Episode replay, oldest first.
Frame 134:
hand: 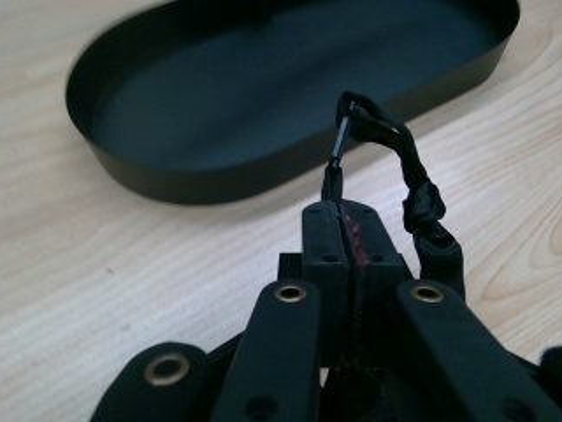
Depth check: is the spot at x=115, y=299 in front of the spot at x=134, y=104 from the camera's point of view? yes
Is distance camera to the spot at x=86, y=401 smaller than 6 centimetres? no
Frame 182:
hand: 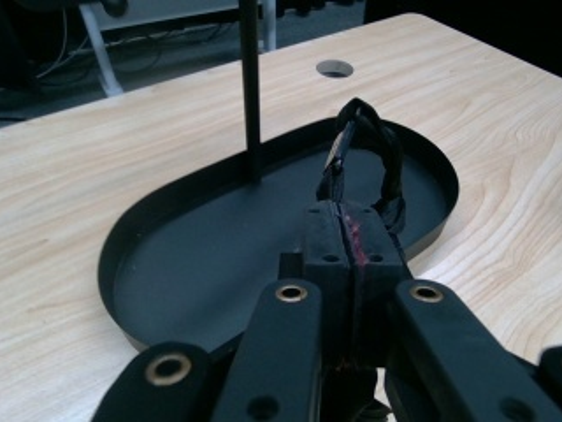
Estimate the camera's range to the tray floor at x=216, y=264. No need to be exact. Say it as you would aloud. twenty-nine centimetres
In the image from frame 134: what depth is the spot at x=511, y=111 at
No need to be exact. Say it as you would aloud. twenty-three centimetres
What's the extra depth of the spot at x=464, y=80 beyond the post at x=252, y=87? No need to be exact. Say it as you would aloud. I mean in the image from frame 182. twenty-one centimetres
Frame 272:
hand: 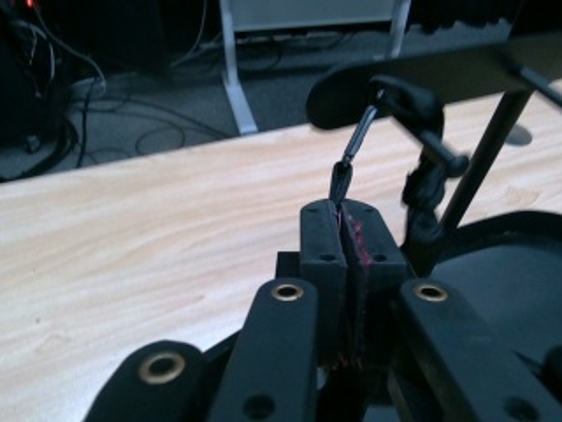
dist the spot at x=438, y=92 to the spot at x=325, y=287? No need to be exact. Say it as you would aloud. ten centimetres
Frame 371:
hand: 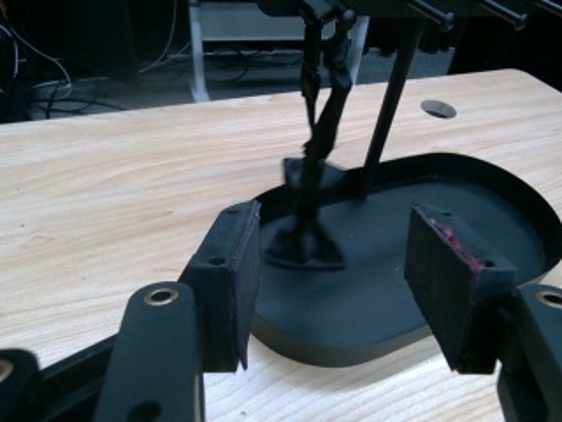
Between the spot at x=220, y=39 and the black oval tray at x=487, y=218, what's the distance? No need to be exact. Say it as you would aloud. one hundred forty-four centimetres
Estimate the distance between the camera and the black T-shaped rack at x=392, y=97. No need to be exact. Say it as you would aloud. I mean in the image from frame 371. twenty-eight centimetres
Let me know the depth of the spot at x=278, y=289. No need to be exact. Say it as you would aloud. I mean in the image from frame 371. twenty-eight centimetres
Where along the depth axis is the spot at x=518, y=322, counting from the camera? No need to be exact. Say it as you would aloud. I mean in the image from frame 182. twenty-six centimetres
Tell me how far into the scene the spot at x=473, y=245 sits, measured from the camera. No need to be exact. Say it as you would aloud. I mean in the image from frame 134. eighteen centimetres
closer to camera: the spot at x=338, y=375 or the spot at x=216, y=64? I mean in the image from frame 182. the spot at x=338, y=375
